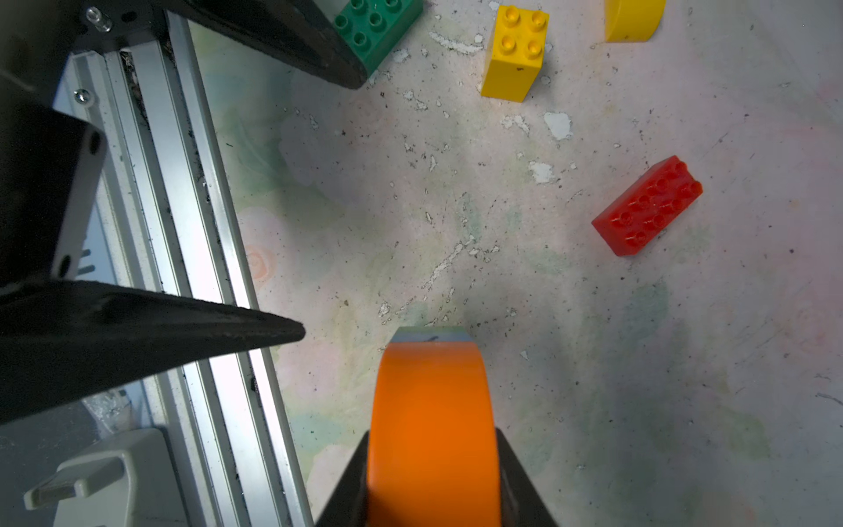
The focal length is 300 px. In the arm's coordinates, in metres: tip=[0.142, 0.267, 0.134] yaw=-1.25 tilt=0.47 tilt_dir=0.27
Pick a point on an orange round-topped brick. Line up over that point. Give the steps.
Orange round-topped brick: at (431, 471)
Spot straight below the gripper: (426, 441)
Offset right in the picture ≈ 0.001 m
Offset up in the picture ≈ 0.005 m, ignoring height (the point only appears below the landing spot because of the viewpoint)
Picture right, in the arm's axes = (cos(yaw), sin(yaw)) = (cos(-1.25), sin(-1.25)) = (0.315, -0.949)
Picture up, in the arm's axes = (-sin(yaw), cos(yaw)) = (0.949, 0.315)
Move = offset right × picture right + offset up × picture up = 0.001 × (0.315, -0.949) + 0.005 × (0.949, 0.315) = (0.005, 0.001) m
Target = tip + move = (0.142, 0.267) + (0.005, 0.001) = (0.147, 0.268) m
Length of the move = √(0.005² + 0.001²) = 0.005 m
Lined up to begin with (within 0.02 m)? 0.005 < 0.02, so yes
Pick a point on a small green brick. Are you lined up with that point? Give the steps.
Small green brick: at (373, 23)
Spot straight below the gripper: (426, 441)
Offset right in the picture ≈ -0.034 m
Offset up in the picture ≈ 0.206 m
Picture right, in the arm's axes = (cos(yaw), sin(yaw)) = (cos(-1.25), sin(-1.25)) = (0.315, -0.949)
Picture up, in the arm's axes = (-sin(yaw), cos(yaw)) = (0.949, 0.315)
Move = offset right × picture right + offset up × picture up = -0.034 × (0.315, -0.949) + 0.206 × (0.949, 0.315) = (0.185, 0.097) m
Target = tip + move = (0.142, 0.267) + (0.185, 0.097) = (0.327, 0.364) m
Length of the move = √(0.185² + 0.097²) = 0.209 m
Lined up (within 0.02 m)? 0.209 ≥ 0.02, so no
